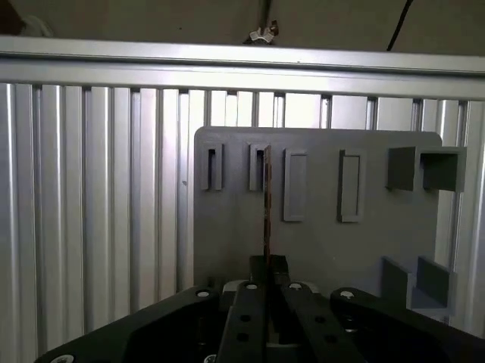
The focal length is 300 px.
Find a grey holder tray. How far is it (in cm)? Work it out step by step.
Position in the image: (347, 209)
Edge pixels: (194, 202), (436, 223)
Apparent span = sqrt((436 - 194)^2 + (223 - 202)^2) = 243 px
True span ≈ 20.7 cm
Depth = focal length * true span / apparent span = 300 * 20.7 / 243 = 25.6 cm
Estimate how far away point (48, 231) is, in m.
0.25
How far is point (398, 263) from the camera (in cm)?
25.5
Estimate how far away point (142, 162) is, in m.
0.25
